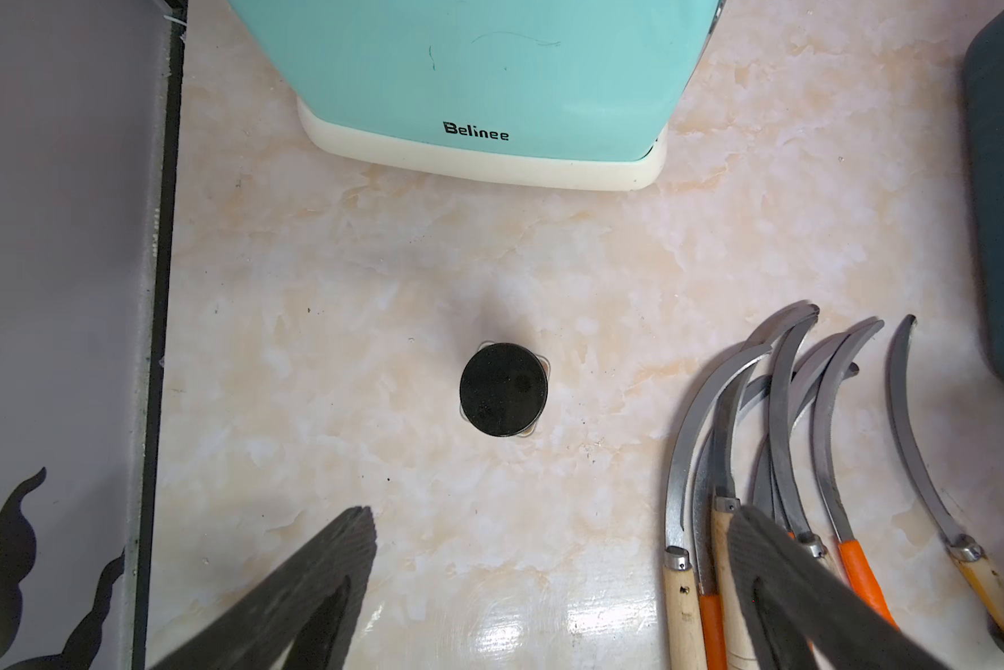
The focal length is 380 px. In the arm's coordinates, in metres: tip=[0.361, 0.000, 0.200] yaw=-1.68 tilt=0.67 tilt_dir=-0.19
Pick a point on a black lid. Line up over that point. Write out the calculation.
Black lid: at (504, 391)
Going straight down, the gripper lands at: (532, 442)
Offset right in the image ≈ -0.015 m
Offset up in the image ≈ 0.033 m
Image right, in the arm's axes = (cos(yaw), sin(yaw)) = (cos(-1.68), sin(-1.68)) = (-0.109, -0.994)
Image up, in the arm's axes = (-sin(yaw), cos(yaw)) = (0.994, -0.109)
Move = offset right × image right + offset up × image up = -0.015 × (-0.109, -0.994) + 0.033 × (0.994, -0.109) = (0.034, 0.011) m
Target = tip + move = (0.361, 0.000) + (0.034, 0.011) = (0.395, 0.011) m
Length of the move = √(0.034² + 0.011²) = 0.036 m
Lined up before the move (within 0.02 m)? 0.036 ≥ 0.02, so no
